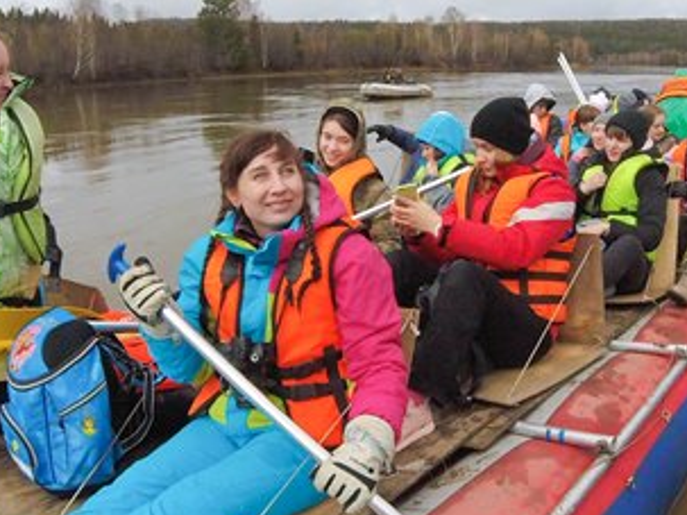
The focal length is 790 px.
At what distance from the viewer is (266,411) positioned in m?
2.94

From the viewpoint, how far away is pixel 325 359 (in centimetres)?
308

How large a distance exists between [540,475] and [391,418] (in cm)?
105

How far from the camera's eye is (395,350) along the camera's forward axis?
9.72ft

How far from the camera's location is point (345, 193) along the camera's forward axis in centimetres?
591

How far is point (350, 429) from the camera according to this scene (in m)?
2.76

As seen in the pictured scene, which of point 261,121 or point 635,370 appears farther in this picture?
point 261,121

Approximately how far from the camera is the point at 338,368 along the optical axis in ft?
10.1

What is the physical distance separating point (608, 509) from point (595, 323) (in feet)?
4.47

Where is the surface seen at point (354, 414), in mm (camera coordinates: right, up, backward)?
(54, -545, -2844)

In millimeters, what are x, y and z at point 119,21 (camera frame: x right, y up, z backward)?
(-16583, 17982, -62940)

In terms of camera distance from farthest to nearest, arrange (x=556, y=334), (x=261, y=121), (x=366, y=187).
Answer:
(x=261, y=121)
(x=366, y=187)
(x=556, y=334)

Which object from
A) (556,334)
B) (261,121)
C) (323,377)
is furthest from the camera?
(261,121)

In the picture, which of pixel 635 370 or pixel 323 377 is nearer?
pixel 323 377

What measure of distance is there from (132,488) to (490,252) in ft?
6.76

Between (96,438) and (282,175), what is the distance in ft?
4.62

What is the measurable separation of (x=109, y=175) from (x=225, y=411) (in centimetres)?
1555

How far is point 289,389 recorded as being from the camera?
3133 millimetres

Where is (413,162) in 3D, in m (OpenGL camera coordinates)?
(0.78, 1.02, -8.43)

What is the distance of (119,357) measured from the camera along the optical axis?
3801mm

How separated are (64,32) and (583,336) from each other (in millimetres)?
56018

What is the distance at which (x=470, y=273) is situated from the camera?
13.0 feet

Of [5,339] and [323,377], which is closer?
[323,377]
